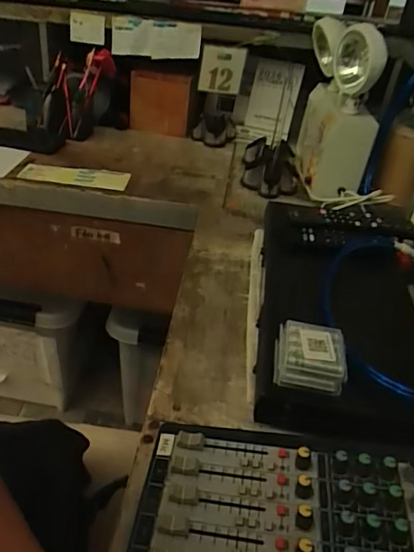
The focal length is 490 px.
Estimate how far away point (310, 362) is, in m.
0.457
